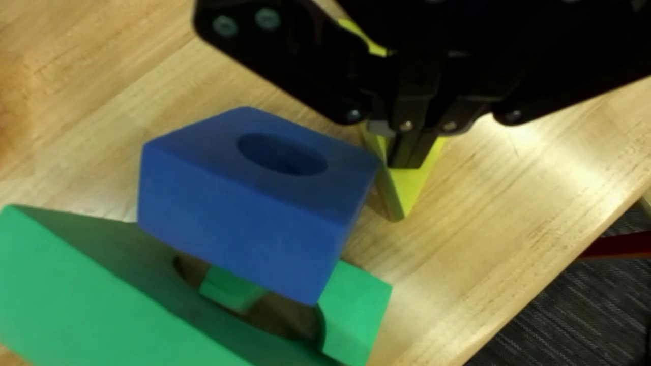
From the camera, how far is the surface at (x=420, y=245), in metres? 0.242 metres
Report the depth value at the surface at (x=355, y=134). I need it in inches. 10.0 inches
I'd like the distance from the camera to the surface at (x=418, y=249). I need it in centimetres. 24.3 centimetres
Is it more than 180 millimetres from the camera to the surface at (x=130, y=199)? Yes
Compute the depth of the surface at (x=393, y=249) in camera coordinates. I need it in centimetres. 24.3 centimetres
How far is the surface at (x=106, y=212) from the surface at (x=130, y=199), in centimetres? 2.0 centimetres
